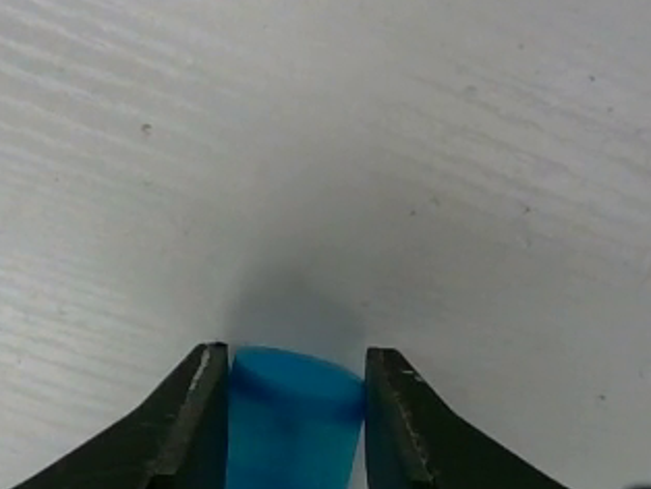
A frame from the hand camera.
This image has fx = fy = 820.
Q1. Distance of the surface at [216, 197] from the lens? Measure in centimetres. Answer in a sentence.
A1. The distance between the lens and the surface at [216, 197] is 14.7 cm.

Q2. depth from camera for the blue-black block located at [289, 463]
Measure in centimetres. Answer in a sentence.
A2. The camera is separated from the blue-black block located at [289, 463] by 14.6 cm.

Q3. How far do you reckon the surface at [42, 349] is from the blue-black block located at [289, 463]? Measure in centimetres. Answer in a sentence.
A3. The Euclidean distance from the surface at [42, 349] to the blue-black block located at [289, 463] measures 5.1 cm.

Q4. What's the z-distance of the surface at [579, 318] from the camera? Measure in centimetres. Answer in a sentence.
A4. In this image, the depth of the surface at [579, 318] is roughly 15.9 cm.

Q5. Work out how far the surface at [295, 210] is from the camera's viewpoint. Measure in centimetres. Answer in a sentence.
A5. Along the camera's viewing axis, the surface at [295, 210] is 14.9 cm out.

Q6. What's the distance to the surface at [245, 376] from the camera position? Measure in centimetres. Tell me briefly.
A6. The scene depth at the surface at [245, 376] is 14.7 cm.

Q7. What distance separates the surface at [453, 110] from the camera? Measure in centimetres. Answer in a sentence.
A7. From where the picture was taken, the surface at [453, 110] is about 14.7 cm away.

